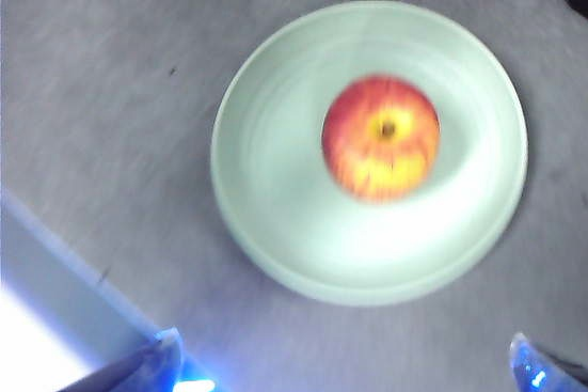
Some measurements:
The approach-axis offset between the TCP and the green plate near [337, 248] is 0.188m.
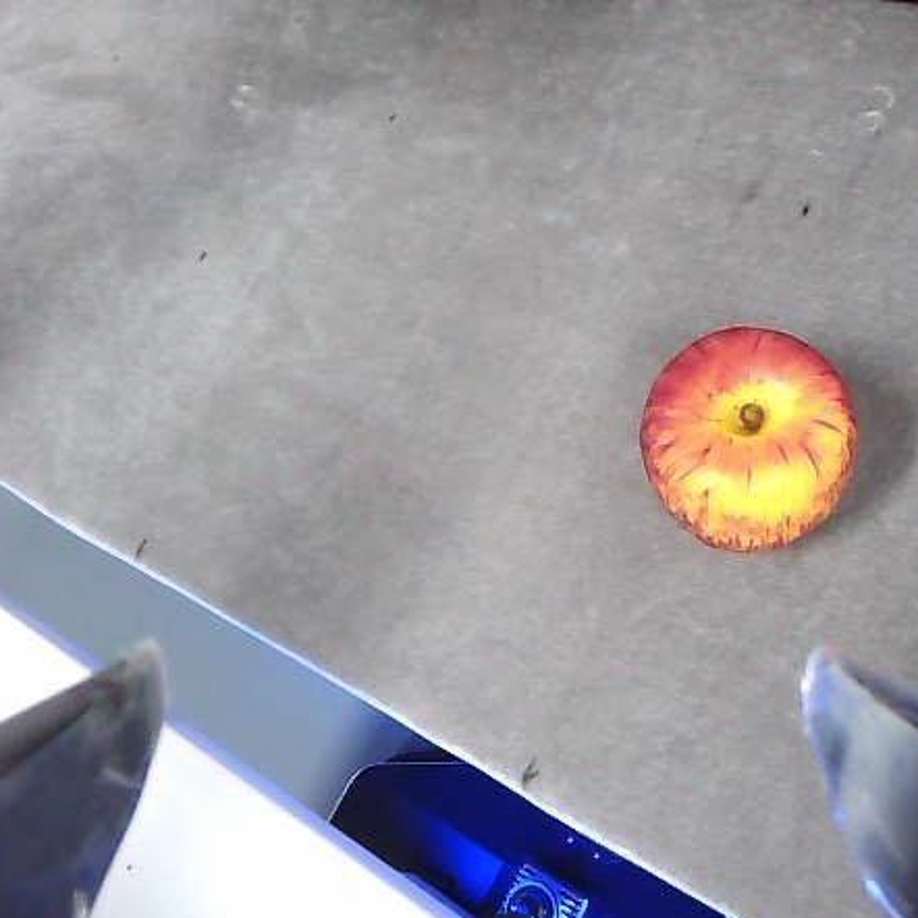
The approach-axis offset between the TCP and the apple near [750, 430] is 0.171m.
